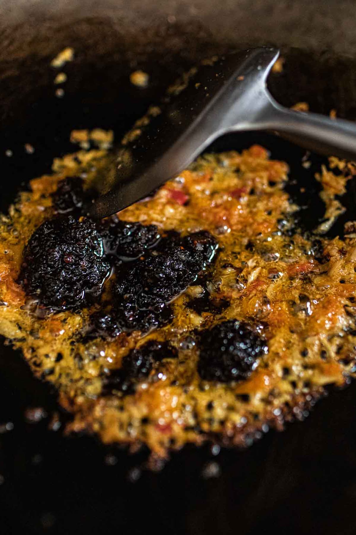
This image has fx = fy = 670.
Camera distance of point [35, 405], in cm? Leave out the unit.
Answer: 21.8
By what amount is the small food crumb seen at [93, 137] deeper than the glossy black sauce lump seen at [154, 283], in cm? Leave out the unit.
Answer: 4.8
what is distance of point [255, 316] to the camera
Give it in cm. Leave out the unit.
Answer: 23.0
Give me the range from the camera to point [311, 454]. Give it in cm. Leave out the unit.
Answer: 21.1
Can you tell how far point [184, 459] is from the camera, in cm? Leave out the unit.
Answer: 20.9
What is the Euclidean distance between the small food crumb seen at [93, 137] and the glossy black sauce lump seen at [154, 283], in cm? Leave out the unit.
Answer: 8.1
